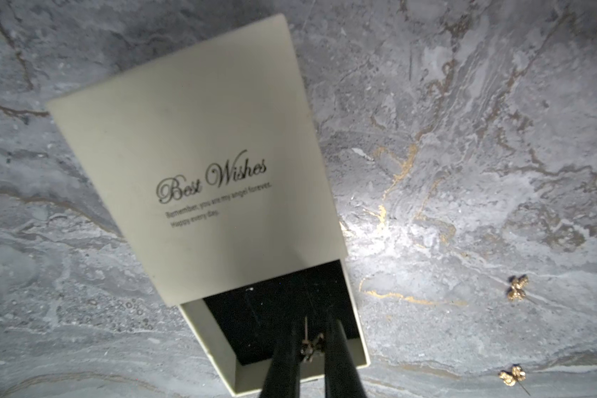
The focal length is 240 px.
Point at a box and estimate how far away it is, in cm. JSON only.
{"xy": [190, 136], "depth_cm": 7.7}
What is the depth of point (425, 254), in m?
0.14
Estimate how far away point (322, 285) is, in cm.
11.7
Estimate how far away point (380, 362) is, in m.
0.16
